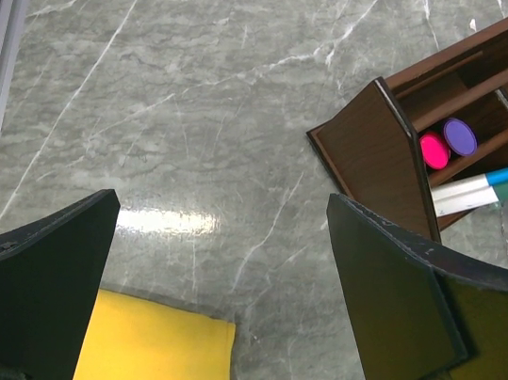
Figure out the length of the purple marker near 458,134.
~2.7 cm.
